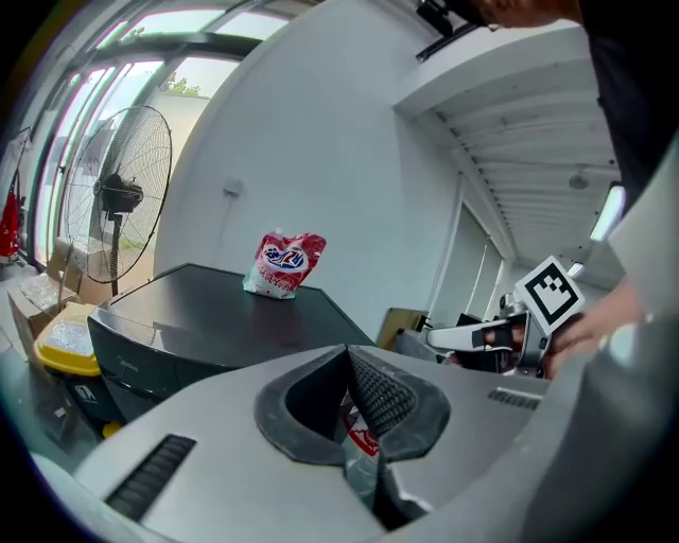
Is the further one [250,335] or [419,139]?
[419,139]

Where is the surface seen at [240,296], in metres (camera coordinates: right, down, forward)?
(-0.296, 0.077, 0.412)

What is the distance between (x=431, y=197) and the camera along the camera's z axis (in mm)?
1344

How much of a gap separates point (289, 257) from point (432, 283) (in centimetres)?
161.0

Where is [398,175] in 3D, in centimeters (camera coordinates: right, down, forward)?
(44.3, -75.5, 113.1)

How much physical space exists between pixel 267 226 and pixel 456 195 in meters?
1.992

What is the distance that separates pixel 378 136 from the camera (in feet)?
3.219

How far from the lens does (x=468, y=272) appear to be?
2266mm

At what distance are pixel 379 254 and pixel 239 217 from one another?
965 mm

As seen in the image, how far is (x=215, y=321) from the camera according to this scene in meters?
0.260

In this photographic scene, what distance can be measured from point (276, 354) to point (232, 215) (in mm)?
827

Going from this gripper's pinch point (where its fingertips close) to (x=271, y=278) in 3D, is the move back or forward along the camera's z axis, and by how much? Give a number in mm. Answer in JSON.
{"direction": "forward", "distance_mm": 340}

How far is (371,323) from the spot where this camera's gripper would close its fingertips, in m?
1.297

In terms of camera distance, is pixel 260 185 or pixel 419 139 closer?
pixel 260 185

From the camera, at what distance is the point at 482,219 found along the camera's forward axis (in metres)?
2.130

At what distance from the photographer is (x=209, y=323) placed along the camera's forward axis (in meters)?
0.245

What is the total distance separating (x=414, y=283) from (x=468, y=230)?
155.4 cm

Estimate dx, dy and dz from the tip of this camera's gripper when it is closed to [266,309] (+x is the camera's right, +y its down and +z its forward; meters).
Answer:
(-0.209, 0.051, 0.284)

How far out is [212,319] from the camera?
0.262 meters

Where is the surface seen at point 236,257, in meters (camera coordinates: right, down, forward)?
(-0.598, -0.071, 0.798)

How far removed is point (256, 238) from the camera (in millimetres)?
826

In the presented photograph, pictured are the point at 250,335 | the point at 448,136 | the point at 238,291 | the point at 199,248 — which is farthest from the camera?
the point at 448,136

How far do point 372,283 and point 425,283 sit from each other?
704 millimetres

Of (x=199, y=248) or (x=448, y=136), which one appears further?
(x=448, y=136)

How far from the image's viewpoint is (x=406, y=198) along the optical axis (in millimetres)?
1213

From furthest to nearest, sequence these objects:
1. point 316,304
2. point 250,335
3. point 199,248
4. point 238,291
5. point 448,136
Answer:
1. point 448,136
2. point 199,248
3. point 316,304
4. point 238,291
5. point 250,335

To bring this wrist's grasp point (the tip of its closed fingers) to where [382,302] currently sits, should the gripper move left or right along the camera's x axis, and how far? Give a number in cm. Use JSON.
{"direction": "right", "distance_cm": 32.8}
